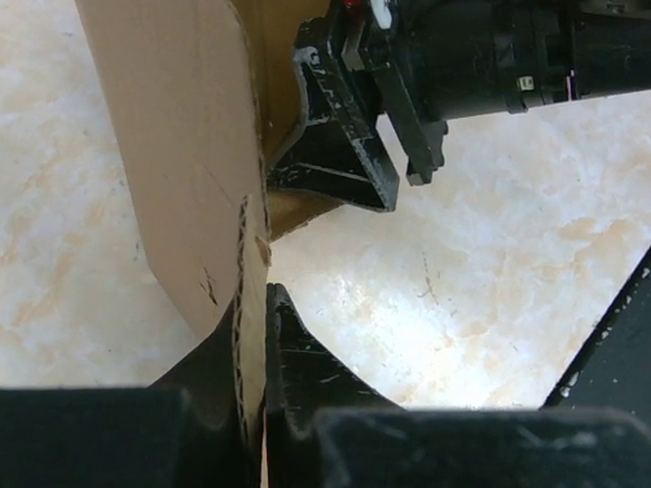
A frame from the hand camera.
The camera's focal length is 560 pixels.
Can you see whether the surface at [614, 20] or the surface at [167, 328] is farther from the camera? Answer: That's the surface at [167, 328].
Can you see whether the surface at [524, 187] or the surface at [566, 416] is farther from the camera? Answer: That's the surface at [524, 187].
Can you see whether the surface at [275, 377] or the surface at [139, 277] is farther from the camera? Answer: That's the surface at [139, 277].
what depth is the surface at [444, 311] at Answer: The camera is 343 millimetres from the surface at [444, 311].
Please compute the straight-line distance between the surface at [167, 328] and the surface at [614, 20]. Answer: Estimated: 243 millimetres.
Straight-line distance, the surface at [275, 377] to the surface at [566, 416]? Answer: approx 57 millimetres
